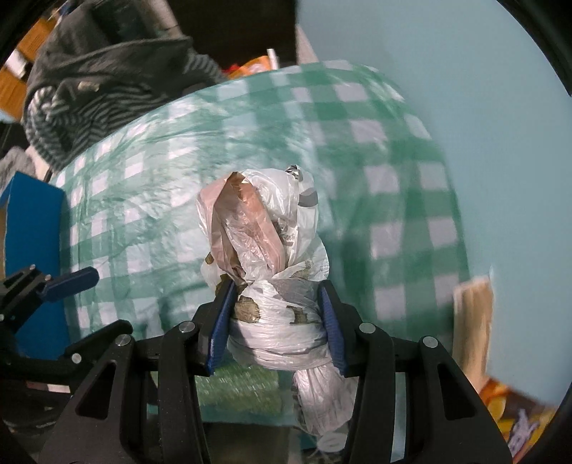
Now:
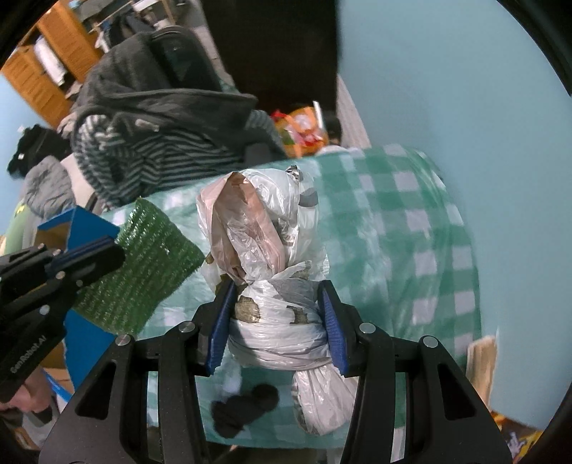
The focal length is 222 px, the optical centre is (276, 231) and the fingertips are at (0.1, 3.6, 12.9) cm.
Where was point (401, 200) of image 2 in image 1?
[345, 110]
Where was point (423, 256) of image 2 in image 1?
[378, 171]
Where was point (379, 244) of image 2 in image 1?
[318, 156]
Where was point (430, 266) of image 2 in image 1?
[389, 183]
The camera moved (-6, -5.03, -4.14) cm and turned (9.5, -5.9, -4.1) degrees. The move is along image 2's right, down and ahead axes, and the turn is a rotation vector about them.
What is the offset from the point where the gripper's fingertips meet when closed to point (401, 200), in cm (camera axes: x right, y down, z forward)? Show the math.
Match in image 1: (345, 110)
Lens distortion: too large to triangulate
Depth ≈ 26.0 cm
Right of the camera ≈ 16.6 cm
Down from the camera ≈ -4.2 cm
From the fingertips = (right, down, depth) − fingertips = (16.6, -4.2, 26.0) − (0.1, 3.6, 12.9) = (16.5, -7.8, 13.1) cm
Would closing now pinch that exact spot? no
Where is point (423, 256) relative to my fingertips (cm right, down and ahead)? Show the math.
Match in image 1: (378, 171)
Lens distortion: too large to triangulate
Depth ≈ 23.0 cm
Right of the camera ≈ 18.2 cm
Down from the camera ≈ 3.1 cm
From the fingertips = (right, down, depth) − fingertips = (18.2, 3.1, 23.0) − (0.1, 3.6, 12.9) = (18.1, -0.5, 10.1) cm
Would closing now pinch that exact spot? no
